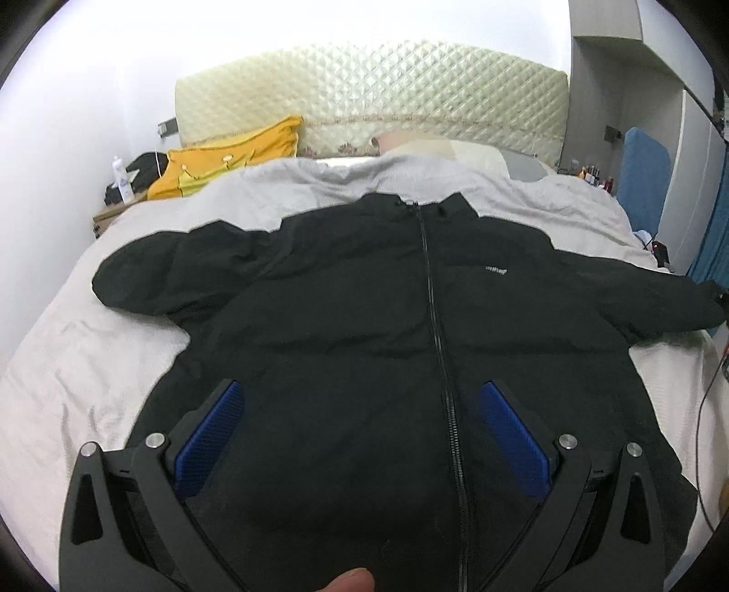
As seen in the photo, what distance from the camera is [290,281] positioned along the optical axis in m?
0.325

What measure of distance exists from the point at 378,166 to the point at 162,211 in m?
0.607

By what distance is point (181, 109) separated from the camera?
81.6cm

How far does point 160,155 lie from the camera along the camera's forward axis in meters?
0.962

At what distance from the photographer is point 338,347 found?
0.256 meters

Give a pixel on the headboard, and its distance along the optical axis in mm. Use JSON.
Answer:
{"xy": [374, 87], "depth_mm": 816}

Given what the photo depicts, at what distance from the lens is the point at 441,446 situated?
0.544 feet

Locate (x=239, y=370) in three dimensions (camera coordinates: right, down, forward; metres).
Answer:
(-0.112, 0.064, 0.236)

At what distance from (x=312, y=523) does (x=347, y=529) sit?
2.2 cm

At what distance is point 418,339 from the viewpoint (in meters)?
0.261

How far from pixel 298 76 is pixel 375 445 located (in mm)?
1145

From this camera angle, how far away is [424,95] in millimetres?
817

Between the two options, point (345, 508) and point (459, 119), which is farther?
point (459, 119)

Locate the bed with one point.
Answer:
(82,364)

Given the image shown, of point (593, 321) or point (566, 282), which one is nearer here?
point (593, 321)

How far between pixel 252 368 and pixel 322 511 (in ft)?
0.471

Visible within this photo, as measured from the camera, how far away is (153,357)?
292 mm

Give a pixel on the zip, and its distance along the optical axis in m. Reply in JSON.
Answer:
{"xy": [438, 342], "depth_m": 0.257}

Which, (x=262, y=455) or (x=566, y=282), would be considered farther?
(x=566, y=282)

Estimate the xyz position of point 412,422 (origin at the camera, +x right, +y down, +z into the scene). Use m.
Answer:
(0.036, 0.086, 0.184)
